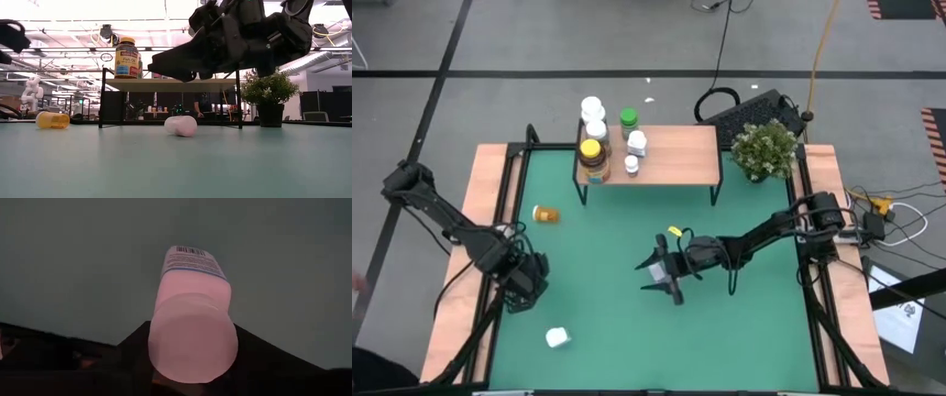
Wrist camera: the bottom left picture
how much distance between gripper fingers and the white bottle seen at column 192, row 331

about 1.5 inches

